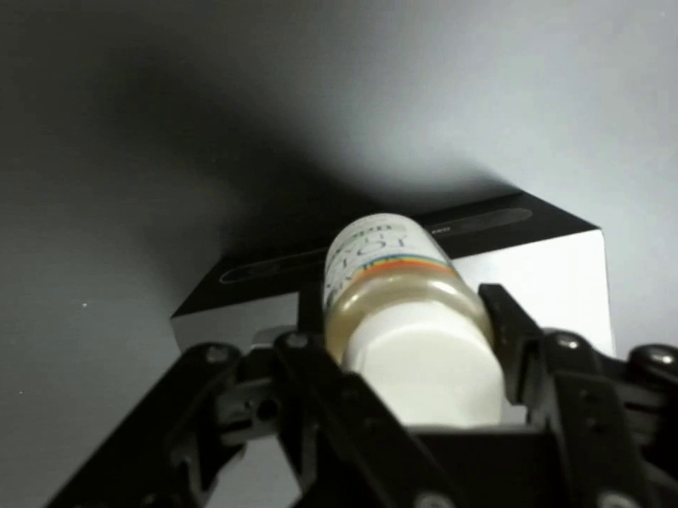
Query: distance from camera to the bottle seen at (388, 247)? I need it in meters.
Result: It's about 0.168 m away.
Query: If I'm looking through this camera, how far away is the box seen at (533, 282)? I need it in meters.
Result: The box seen at (533, 282) sits about 0.232 m away.
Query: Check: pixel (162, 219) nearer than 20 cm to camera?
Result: No.
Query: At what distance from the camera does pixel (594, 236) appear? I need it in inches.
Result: 8.9 in from the camera.
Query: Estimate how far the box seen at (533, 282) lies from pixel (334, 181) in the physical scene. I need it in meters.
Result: roughly 0.142 m
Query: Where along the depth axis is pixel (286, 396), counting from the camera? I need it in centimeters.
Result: 11.5 cm or so.
